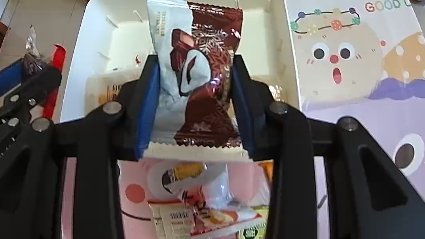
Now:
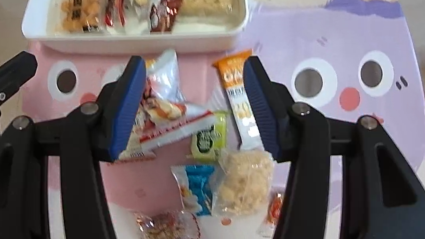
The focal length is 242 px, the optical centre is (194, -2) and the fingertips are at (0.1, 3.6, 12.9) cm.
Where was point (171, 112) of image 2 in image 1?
[224, 220]
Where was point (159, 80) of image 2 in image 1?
[212, 191]
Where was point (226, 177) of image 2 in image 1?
out of view
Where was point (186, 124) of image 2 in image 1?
[236, 224]
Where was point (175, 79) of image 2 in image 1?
[226, 187]
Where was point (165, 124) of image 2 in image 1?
[216, 225]
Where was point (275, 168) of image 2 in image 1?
out of view
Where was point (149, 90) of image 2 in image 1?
[203, 202]
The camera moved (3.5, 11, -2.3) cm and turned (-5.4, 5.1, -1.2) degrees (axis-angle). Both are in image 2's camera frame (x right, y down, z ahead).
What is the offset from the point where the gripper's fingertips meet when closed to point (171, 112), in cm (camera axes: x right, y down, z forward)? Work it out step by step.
In image 1: (224, 220)
Lens distortion: too large to triangulate
Depth by eye ~ 23.0 cm
Right of the camera ~ -2.4 cm
Down from the camera ~ 11.7 cm
From the fingertips = (right, down, depth) - fingertips = (-2.4, 11.7, 23.0) - (0.1, 3.6, 12.9) = (-2.5, 8.1, 10.1) cm
Would closing now pinch that exact spot? no
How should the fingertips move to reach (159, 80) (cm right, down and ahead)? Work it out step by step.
In image 1: (212, 191)
Lens distortion: too large to triangulate
Depth by eye ~ 25.7 cm
Right of the camera ~ -3.8 cm
Down from the camera ~ 9.1 cm
From the fingertips = (right, down, depth) - fingertips = (-3.8, 9.1, 25.7) - (0.1, 3.6, 12.9) = (-3.9, 5.5, 12.8) cm
Would closing now pinch that exact spot? no
